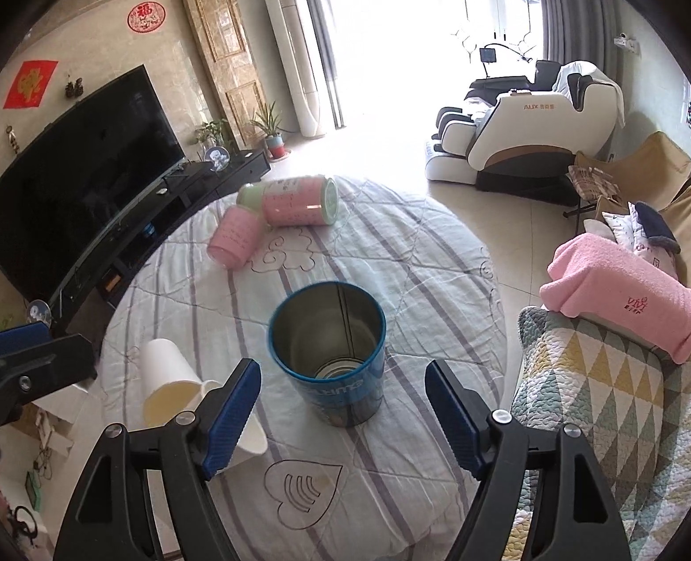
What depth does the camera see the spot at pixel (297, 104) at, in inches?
Around 87.4 inches.
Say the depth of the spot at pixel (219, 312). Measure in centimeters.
Around 30.2 centimeters.
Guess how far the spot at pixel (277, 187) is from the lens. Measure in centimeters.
Around 34.0 centimeters.
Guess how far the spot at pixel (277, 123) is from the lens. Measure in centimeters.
Around 225.5 centimeters.
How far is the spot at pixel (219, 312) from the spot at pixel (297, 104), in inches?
Around 102.8 inches.
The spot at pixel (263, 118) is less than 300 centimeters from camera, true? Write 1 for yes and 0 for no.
1
